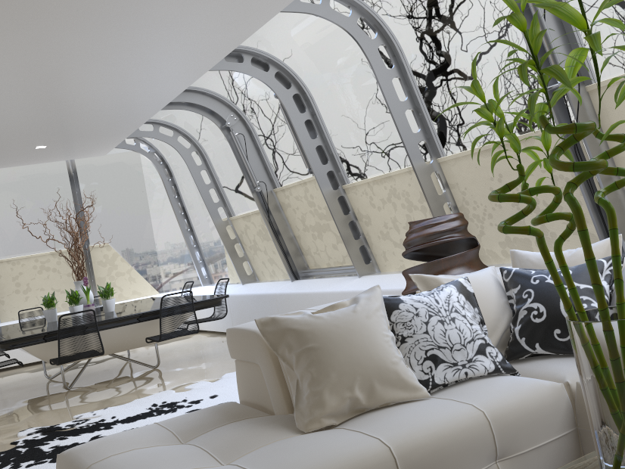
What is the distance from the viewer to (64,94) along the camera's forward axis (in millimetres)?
6104

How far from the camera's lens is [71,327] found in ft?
20.9

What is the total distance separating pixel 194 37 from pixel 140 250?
669 centimetres

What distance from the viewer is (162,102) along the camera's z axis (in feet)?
23.1

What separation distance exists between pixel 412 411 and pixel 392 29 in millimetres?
3927

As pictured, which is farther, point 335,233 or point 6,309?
point 6,309

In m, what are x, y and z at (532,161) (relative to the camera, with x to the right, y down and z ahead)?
(1.67, -0.55, 5.11)

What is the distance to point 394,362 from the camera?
9.15 feet

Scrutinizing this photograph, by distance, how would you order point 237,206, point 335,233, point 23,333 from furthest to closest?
point 237,206, point 335,233, point 23,333

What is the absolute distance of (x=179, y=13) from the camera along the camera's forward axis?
15.1ft

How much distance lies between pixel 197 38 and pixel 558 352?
3.58m

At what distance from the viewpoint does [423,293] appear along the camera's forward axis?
3.18m

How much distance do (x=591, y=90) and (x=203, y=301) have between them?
4559mm

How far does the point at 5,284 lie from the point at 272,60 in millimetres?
6370

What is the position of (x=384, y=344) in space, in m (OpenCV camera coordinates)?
(0.30, 0.46, 2.83)

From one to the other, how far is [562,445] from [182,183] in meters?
8.93

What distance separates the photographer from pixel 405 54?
5763 millimetres

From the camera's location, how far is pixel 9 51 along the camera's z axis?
15.7ft

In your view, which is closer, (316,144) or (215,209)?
(316,144)

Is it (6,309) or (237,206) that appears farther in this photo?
(6,309)

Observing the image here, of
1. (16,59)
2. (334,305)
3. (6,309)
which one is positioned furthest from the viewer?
(6,309)

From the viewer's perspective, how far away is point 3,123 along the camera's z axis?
6.79 m

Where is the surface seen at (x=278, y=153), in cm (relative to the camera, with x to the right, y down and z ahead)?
(-41, -98, 813)
